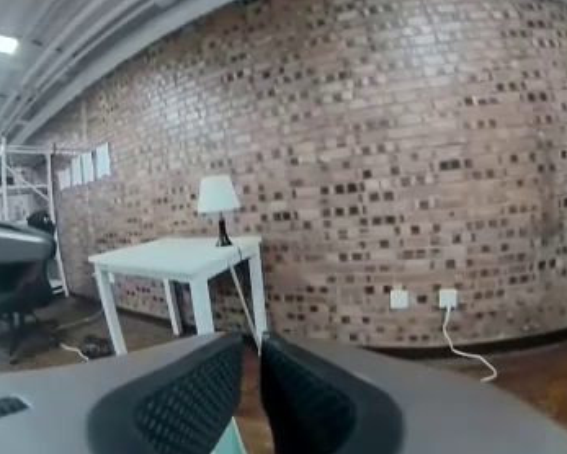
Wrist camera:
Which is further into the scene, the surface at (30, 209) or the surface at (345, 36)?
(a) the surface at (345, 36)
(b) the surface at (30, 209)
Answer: b
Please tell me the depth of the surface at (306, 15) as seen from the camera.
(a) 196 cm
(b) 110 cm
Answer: b
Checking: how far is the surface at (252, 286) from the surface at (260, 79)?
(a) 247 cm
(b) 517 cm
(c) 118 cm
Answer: c
